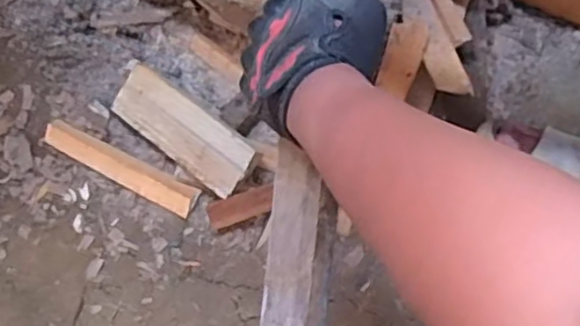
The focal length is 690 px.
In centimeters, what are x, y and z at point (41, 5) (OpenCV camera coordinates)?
(-28.3, -17.9, 78.5)

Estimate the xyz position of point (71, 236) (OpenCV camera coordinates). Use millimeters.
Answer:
(-232, 78, 730)

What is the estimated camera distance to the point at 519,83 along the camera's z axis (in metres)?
0.744

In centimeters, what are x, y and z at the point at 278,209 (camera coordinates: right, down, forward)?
(-0.9, 3.5, 51.6)

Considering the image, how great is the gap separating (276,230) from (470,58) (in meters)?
0.328

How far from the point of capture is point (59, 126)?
28.99 inches

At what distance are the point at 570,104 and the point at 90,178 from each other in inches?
20.51

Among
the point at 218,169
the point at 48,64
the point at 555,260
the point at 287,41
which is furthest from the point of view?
the point at 48,64

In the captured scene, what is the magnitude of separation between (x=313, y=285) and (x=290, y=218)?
53 millimetres

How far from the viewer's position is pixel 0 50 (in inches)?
30.40

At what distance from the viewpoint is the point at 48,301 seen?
71.9cm

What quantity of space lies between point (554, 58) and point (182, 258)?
1.490 feet

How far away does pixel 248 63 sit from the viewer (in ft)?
1.620

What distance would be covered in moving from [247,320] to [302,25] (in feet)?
1.166

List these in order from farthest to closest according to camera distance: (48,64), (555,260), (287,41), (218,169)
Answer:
(48,64) > (218,169) > (287,41) > (555,260)

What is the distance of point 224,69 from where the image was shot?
2.481ft

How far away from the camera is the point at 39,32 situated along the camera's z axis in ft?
2.551

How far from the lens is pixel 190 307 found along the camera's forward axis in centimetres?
70.7

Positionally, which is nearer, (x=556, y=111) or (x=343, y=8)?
(x=343, y=8)

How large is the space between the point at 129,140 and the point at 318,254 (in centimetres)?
34.4

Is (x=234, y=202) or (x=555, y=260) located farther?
(x=234, y=202)

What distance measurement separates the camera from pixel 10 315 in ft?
2.359

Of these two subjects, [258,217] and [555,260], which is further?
[258,217]
